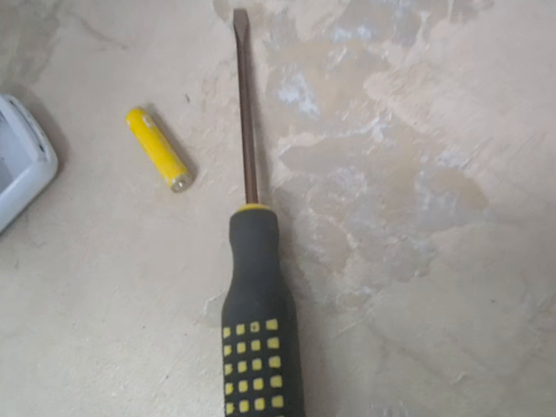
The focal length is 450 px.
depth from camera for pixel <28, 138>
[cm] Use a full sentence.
Relative to the camera, pixel <28, 138> sits at a depth of 21.7cm.
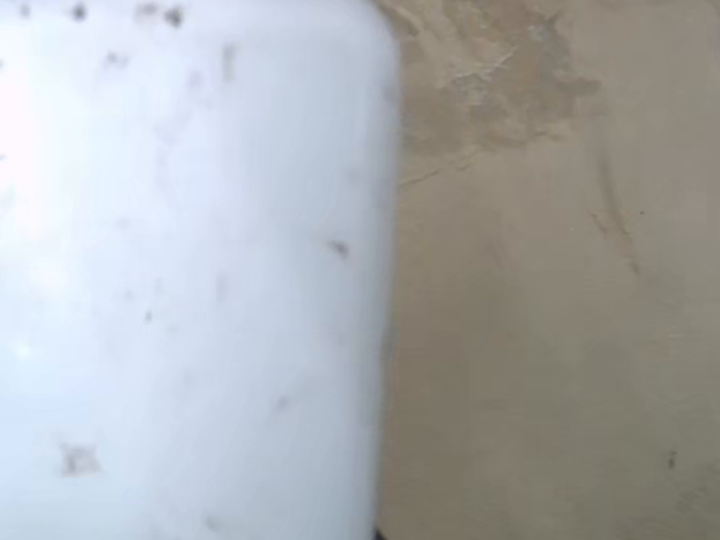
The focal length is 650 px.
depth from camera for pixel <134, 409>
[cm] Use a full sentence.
Relative to the camera, pixel <134, 409> sits at a depth of 6.4cm.
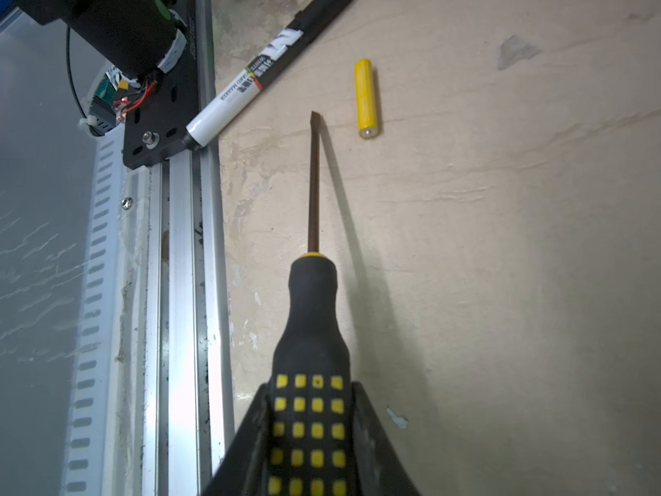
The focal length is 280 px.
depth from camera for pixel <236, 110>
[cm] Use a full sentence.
Relative to the camera, pixel <236, 110> sits at a depth of 18.6cm.
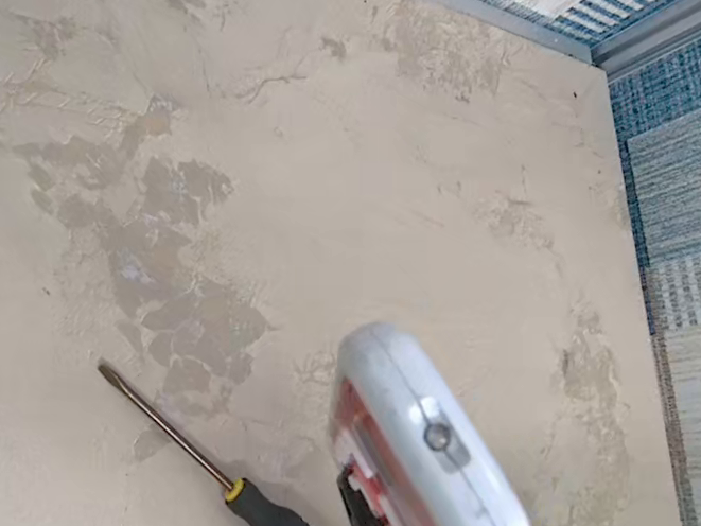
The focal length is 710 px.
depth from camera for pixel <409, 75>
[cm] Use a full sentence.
Relative to the camera, pixel <409, 75> sits at a depth of 58.8cm.
